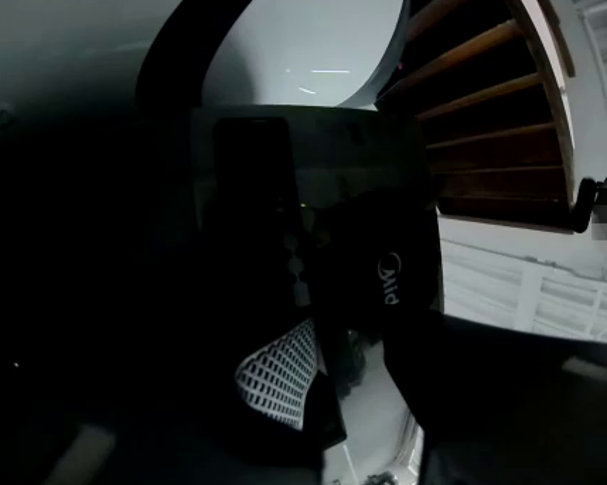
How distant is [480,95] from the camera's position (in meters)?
0.762

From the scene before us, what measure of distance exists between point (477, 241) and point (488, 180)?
56.9cm

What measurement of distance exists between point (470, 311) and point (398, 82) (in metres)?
2.512

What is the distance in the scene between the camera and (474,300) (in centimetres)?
189.7

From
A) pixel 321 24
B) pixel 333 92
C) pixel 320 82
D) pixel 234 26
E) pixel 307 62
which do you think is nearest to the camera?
pixel 234 26

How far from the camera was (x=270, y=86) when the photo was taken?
0.298 metres

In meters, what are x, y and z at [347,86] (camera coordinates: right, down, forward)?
(0.072, -0.295, 0.335)

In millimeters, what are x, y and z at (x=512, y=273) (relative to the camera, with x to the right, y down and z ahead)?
(1830, 368, 1371)

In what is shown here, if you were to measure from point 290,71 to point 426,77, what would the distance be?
4.350 feet

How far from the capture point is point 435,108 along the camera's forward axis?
1.059m

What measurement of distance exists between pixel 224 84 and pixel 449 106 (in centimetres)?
143.3

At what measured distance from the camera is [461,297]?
2.082 m

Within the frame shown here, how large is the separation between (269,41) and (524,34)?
1122mm

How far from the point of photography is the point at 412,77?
101.1cm

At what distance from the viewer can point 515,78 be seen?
1.677ft

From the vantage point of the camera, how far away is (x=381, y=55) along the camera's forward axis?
0.890 ft

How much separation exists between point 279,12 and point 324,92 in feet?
0.577

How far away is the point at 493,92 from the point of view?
0.691m

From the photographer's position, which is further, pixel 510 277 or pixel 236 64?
pixel 510 277

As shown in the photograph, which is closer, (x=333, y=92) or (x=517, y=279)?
(x=333, y=92)

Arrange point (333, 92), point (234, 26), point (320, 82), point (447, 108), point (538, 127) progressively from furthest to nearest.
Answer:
point (447, 108) → point (538, 127) → point (333, 92) → point (320, 82) → point (234, 26)

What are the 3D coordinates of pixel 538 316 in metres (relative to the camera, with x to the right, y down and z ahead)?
(1.891, 0.739, 1.129)

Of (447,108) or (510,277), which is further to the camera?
(510,277)
